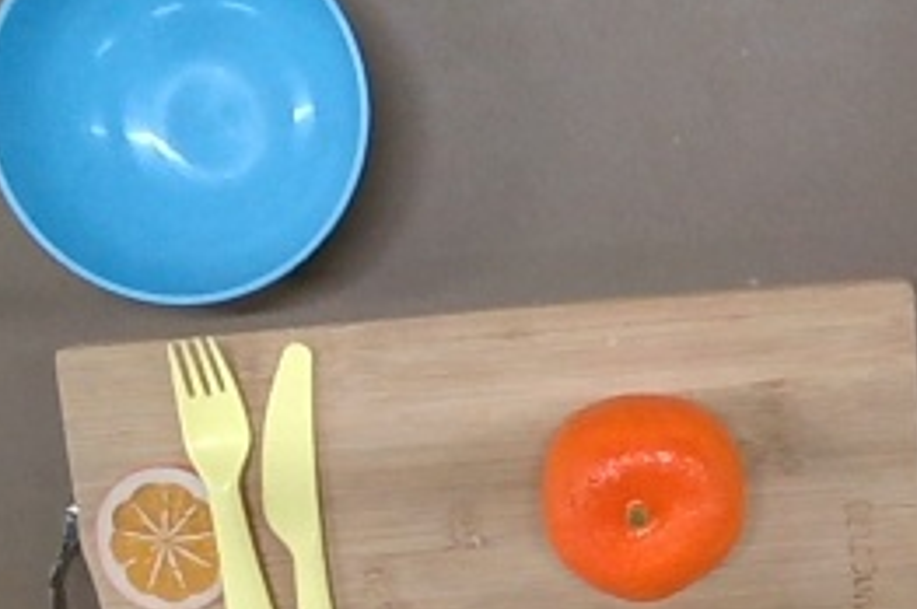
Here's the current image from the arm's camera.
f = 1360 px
Hey, how wide's the orange at pixel (642, 488)? Tell me briefly.
Answer:
The width of the orange at pixel (642, 488) is 70 mm.
How much distance lies between the orange at pixel (642, 488) and the pale yellow utensil at pixel (215, 425), point to point? Answer in a sentence.
Answer:
The straight-line distance between the orange at pixel (642, 488) and the pale yellow utensil at pixel (215, 425) is 171 mm.
